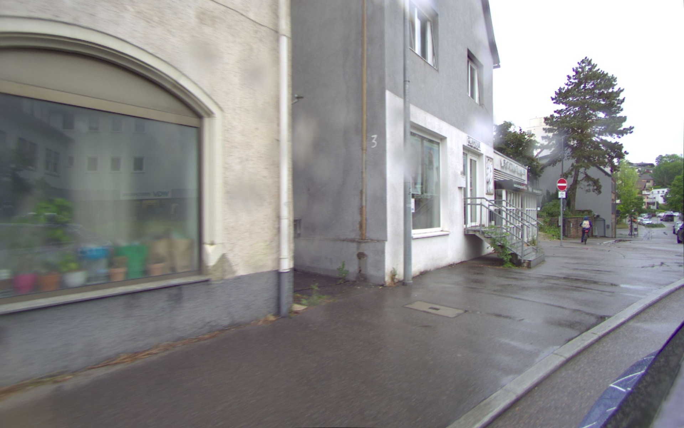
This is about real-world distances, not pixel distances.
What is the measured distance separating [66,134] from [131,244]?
115 centimetres

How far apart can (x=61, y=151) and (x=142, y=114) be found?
78 cm

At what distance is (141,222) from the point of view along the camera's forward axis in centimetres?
391

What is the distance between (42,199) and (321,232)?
4.93m

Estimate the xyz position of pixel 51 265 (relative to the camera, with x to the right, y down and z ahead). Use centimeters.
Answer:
(-260, 49, 321)

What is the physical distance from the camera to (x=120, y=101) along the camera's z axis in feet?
11.3

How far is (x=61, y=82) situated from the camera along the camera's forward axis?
124 inches

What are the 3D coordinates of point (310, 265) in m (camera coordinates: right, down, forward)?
(-0.58, 1.16, 7.65)

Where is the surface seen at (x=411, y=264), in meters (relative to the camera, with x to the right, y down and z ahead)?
(1.55, 1.11, 7.43)

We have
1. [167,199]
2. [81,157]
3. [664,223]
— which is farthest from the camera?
[664,223]

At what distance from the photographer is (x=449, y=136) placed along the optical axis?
929 cm

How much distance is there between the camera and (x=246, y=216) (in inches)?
173

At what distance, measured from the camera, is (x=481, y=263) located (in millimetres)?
9600

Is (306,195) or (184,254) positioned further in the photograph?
(306,195)

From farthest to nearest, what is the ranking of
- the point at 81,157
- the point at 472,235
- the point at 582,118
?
1. the point at 582,118
2. the point at 472,235
3. the point at 81,157

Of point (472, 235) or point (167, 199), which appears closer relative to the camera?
point (167, 199)

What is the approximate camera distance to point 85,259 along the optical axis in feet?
11.2

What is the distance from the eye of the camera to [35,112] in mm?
3176

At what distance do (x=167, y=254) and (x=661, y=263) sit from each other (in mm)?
12953

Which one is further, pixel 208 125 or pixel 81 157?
pixel 208 125

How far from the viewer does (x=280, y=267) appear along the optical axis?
8.06m

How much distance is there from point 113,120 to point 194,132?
821 mm

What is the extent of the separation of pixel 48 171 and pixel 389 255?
16.8 feet
